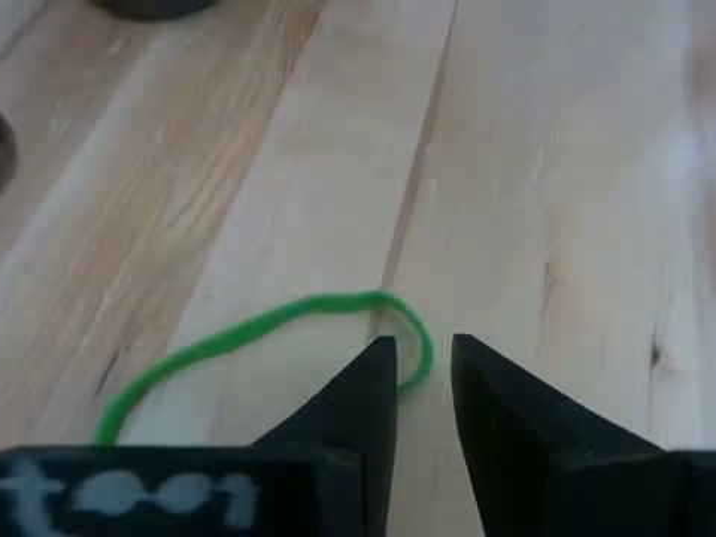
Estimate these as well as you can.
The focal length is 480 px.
* **far object the surface at (402, 296) vs the surface at (145, 48):** surface at (145, 48)
* **proximity winner the surface at (591, 416) vs the surface at (552, 58):** surface at (591, 416)
* **d(the surface at (591, 416), the surface at (552, 58)) (cm):** 14.5
